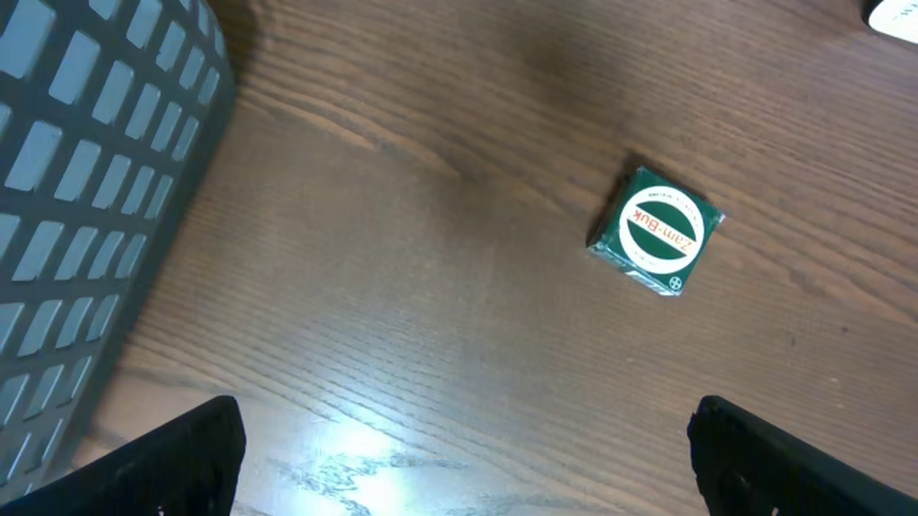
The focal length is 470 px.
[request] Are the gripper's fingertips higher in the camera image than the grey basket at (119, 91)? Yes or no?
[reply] No.
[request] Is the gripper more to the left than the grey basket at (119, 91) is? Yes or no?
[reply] No.
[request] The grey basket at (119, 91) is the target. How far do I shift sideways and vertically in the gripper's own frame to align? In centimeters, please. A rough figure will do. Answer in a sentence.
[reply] In the end effector's frame, pointing the fingers straight at the grey basket at (119, 91) calls for a shift of 15 centimeters left and 5 centimeters up.
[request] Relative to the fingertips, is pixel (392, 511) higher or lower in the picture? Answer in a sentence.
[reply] In the picture, pixel (392, 511) appears lower than the fingertips.
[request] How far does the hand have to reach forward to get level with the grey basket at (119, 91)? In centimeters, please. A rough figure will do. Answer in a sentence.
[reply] The axial distance from the jaws to the grey basket at (119, 91) is 14 centimeters.
